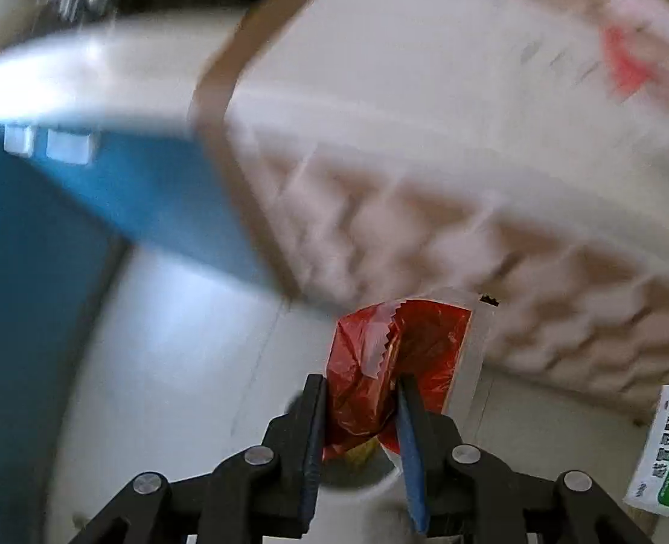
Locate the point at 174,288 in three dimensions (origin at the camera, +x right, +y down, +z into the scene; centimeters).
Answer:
(-47.4, 4.6, 101.7)

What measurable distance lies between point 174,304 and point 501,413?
37.39 inches

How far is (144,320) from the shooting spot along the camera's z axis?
3.269ft

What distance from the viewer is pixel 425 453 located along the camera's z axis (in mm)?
75

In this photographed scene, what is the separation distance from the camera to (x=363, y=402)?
0.106 metres

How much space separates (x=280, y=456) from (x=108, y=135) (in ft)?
1.237

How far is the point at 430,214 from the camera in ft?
0.698

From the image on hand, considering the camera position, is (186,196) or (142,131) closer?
(142,131)

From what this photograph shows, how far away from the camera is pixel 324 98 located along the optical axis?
0.629 ft

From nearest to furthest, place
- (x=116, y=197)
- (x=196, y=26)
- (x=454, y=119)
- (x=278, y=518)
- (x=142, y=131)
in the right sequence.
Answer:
1. (x=278, y=518)
2. (x=454, y=119)
3. (x=196, y=26)
4. (x=142, y=131)
5. (x=116, y=197)

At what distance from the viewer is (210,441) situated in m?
0.867

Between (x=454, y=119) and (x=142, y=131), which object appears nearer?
(x=454, y=119)

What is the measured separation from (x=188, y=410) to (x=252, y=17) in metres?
0.942

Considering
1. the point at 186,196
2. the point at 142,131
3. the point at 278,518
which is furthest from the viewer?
the point at 186,196

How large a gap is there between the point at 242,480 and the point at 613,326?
0.901ft

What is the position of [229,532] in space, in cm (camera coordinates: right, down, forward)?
(-1.9, 4.6, 5.1)

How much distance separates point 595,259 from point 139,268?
117.0cm

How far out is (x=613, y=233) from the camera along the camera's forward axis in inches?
6.05

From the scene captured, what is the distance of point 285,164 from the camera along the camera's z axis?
0.233 m

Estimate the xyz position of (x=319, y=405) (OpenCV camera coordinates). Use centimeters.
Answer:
(-0.4, 3.8, 9.9)

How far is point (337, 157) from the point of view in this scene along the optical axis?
204 mm

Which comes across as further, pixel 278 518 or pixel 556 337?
pixel 556 337

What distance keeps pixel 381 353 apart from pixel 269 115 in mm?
156
